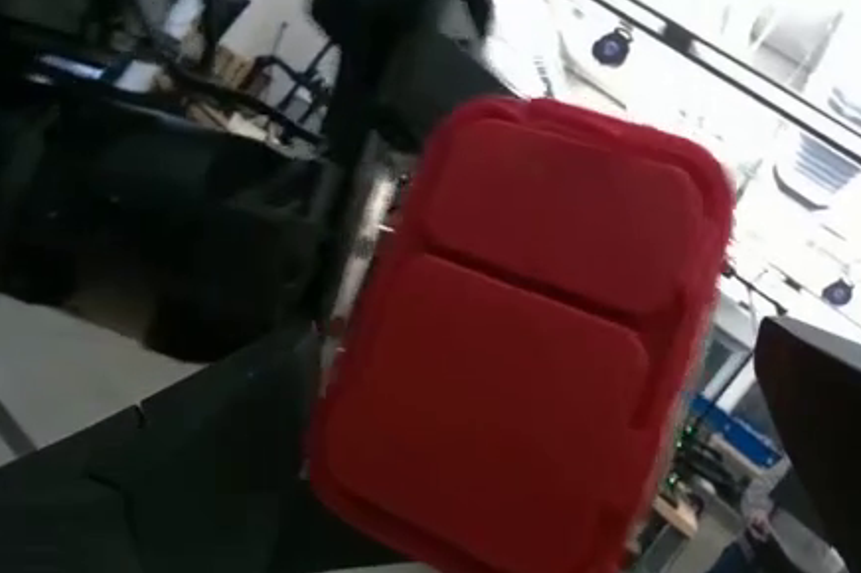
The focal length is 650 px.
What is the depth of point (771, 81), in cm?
285.7
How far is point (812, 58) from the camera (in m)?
2.867
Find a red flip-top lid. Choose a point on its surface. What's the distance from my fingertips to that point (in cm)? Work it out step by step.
Where the fingertips would meet: at (558, 353), depth ≈ 10.9 cm
Red flip-top lid: at (492, 435), depth ≈ 8.4 cm
Ahead = object depth - fingertip depth = 8.4 - 10.9 = -2.5 cm
Right of the fingertips ≈ -1.1 cm
Down from the fingertips ≈ 0.6 cm
Straight-line distance = √(ahead² + right² + down²) = √((-2.5)² + (-1.1)² + 0.6²) = 2.8 cm
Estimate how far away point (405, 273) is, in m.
0.090
